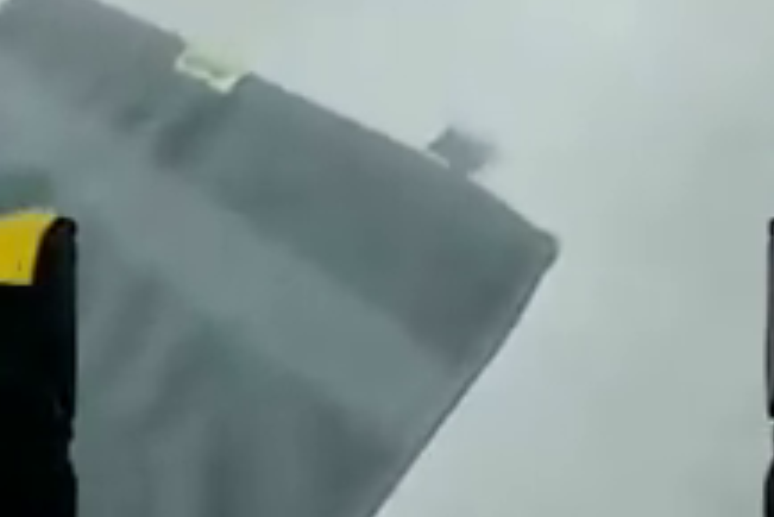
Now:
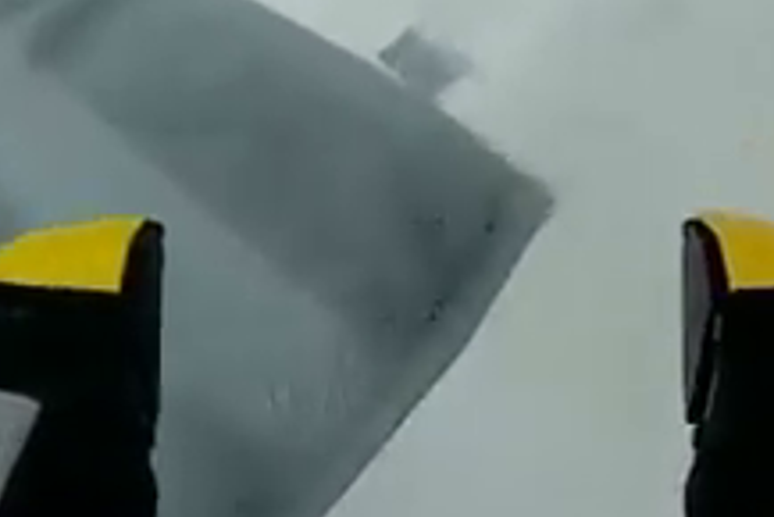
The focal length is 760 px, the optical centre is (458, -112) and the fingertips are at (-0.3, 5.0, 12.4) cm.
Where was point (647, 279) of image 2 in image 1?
[637, 324]
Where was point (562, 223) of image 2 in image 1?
[567, 269]
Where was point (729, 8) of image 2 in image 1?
[701, 95]
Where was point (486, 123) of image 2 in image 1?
[511, 193]
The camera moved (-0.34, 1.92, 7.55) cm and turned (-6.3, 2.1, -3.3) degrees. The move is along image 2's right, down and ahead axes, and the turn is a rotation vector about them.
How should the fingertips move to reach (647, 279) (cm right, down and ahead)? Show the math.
Same point in image 1: (637, 324)
Lens distortion: too large to triangulate
Estimated depth ≈ 16.5 cm
Right of the camera ≈ 4.7 cm
Down from the camera ≈ 9.6 cm
Offset = (right, down, depth) − fingertips = (4.7, 9.6, 16.5) − (-0.3, 5.0, 12.4) = (5.0, 4.6, 4.1) cm
If I closed now, would that point be between the fingertips? no
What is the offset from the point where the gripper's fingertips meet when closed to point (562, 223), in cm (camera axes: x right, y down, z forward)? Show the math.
Same point in image 1: (567, 269)
Lens distortion: too large to triangulate
Estimated depth ≈ 17.9 cm
Right of the camera ≈ 2.6 cm
Down from the camera ≈ 8.5 cm
Offset = (right, down, depth) − fingertips = (2.6, 8.5, 17.9) − (-0.3, 5.0, 12.4) = (2.9, 3.5, 5.5) cm
If I closed now, would that point be between the fingertips? no
